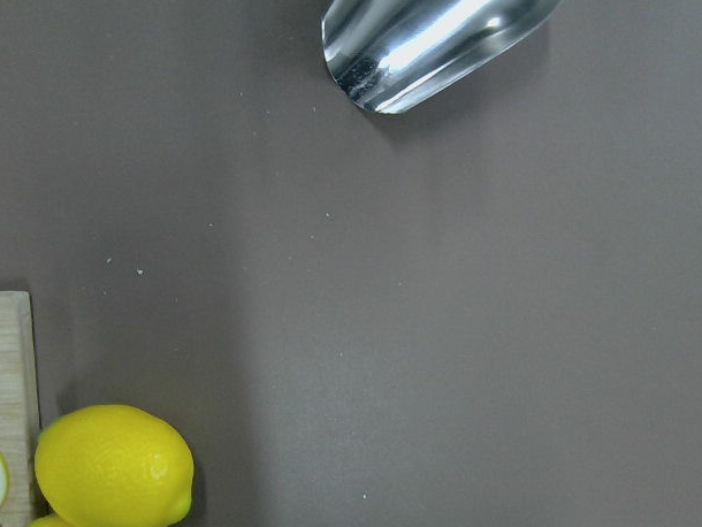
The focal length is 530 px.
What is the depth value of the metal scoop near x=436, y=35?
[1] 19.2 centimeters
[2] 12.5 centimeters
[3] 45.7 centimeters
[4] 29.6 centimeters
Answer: [4]
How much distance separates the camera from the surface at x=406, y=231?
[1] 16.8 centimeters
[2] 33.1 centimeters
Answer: [2]
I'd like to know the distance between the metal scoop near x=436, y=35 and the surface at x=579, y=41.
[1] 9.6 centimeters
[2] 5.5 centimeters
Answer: [1]
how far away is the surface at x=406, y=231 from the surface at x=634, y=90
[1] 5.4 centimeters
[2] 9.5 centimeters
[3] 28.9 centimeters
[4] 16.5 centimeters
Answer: [4]
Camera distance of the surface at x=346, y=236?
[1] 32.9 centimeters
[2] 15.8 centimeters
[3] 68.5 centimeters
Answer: [1]
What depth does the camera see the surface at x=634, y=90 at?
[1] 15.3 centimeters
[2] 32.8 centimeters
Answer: [2]
